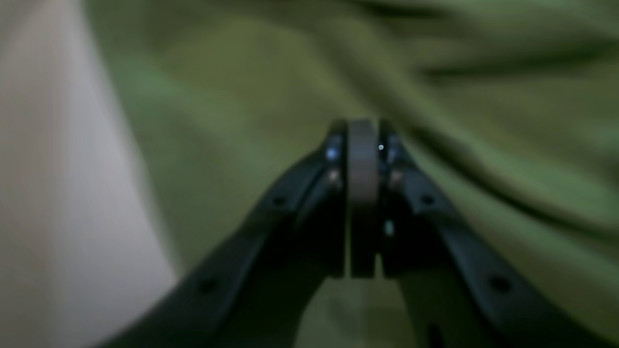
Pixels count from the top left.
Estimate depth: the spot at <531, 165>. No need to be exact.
Approximately 11 cm

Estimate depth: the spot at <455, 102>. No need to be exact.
Approximately 12 cm

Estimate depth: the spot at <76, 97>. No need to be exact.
Approximately 21 cm

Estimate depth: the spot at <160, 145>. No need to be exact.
Approximately 18 cm

